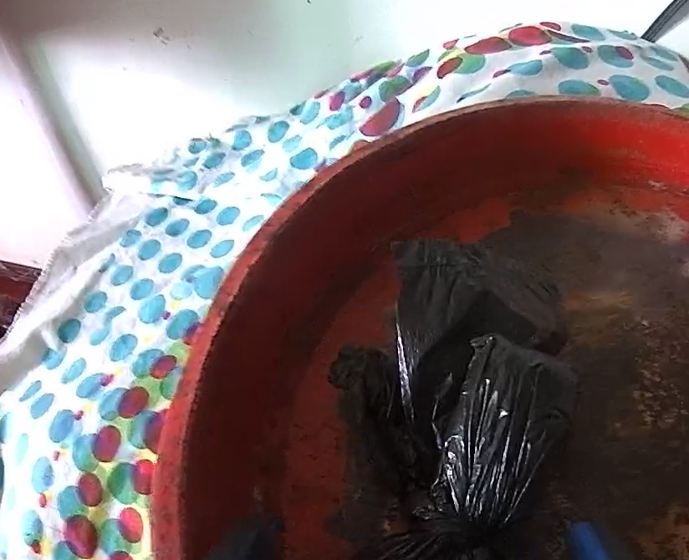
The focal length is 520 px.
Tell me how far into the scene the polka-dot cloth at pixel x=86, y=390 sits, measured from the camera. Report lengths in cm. 30.5 centimeters
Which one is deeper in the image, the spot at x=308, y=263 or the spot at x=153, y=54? the spot at x=153, y=54
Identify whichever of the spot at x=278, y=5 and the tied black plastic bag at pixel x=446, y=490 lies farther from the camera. the spot at x=278, y=5
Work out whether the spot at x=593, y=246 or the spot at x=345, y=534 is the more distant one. the spot at x=593, y=246
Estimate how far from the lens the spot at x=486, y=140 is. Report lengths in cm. 21.0 centimeters
